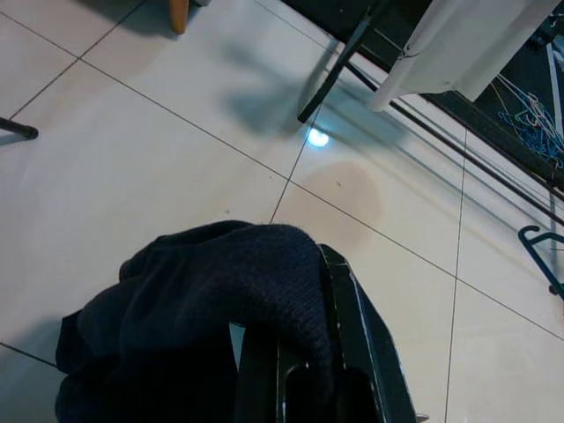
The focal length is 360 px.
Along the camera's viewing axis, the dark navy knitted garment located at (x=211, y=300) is 7 cm out.
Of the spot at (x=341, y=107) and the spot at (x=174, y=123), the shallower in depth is the spot at (x=174, y=123).
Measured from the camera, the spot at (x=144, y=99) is 90 cm away.
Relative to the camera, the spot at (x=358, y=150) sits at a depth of 112 cm.
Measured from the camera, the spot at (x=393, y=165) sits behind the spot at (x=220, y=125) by 20 cm.
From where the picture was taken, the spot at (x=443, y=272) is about 107 cm away.
